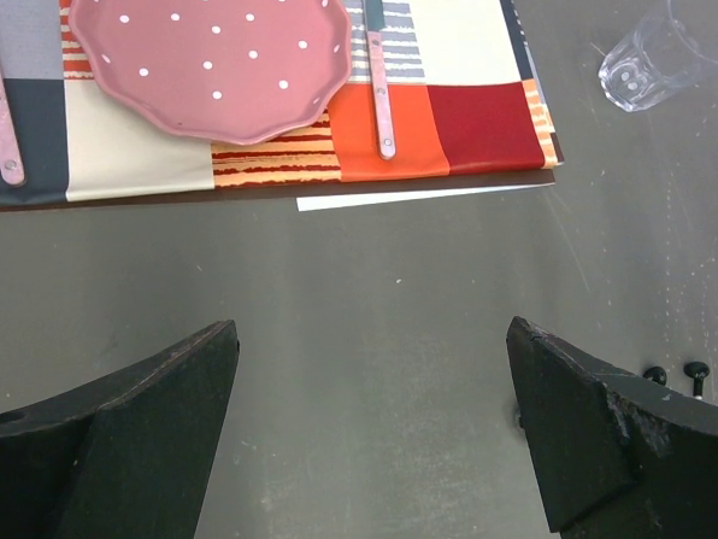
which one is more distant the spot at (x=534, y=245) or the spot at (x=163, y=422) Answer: the spot at (x=534, y=245)
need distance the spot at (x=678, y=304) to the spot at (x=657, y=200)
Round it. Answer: approx. 10 cm
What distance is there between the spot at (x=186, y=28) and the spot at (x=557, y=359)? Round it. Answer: approx. 36 cm
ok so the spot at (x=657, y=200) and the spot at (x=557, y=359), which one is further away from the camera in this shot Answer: the spot at (x=657, y=200)
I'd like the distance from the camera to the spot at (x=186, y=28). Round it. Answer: approx. 35 cm
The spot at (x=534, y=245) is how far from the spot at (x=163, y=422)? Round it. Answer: approx. 36 cm
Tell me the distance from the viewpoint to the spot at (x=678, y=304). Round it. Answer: approx. 43 cm
